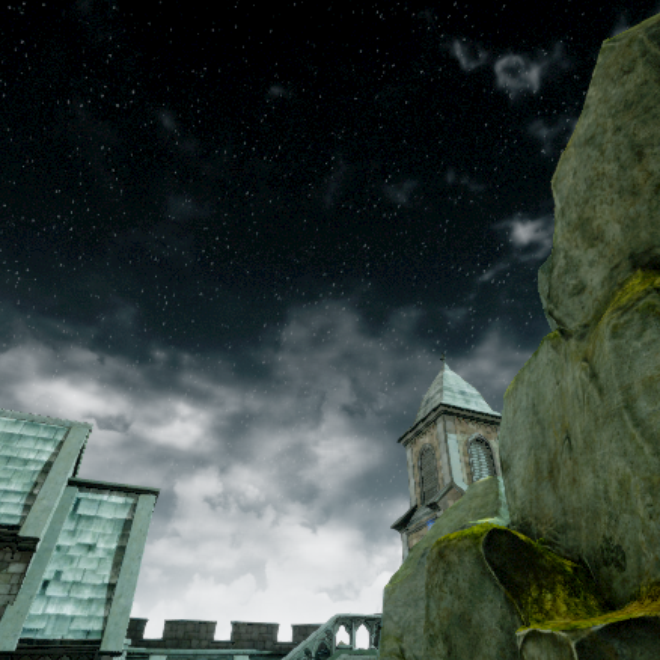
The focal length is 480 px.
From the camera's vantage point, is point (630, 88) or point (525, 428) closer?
point (630, 88)

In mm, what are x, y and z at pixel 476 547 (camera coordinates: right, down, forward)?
(1296, 1902, 4030)

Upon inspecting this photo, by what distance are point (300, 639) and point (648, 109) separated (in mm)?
27408

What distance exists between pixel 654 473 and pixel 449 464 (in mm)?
26095

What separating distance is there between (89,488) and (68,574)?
4.00m

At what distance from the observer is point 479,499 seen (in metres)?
12.2

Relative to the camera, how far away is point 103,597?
17.5 meters

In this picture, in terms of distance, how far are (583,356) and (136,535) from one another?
2017cm

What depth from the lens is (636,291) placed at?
12.5 feet

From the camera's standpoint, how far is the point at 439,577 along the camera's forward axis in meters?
4.32

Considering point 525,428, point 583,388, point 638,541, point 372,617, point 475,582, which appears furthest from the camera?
point 372,617

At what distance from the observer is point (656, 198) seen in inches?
166

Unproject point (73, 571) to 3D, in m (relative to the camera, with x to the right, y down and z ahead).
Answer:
(-9.23, 8.85, 17.99)

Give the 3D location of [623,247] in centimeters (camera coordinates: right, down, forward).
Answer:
(286, -79, 449)

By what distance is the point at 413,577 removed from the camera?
11060mm

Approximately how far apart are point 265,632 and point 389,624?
1665cm

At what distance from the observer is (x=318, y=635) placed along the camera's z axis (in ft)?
63.3

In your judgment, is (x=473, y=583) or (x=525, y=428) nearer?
(x=473, y=583)

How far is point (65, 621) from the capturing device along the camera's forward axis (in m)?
16.4

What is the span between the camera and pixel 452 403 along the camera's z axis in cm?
3037

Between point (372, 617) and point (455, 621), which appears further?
point (372, 617)

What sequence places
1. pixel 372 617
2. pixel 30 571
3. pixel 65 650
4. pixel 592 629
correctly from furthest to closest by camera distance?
1. pixel 372 617
2. pixel 30 571
3. pixel 65 650
4. pixel 592 629

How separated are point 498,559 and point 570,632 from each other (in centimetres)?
142
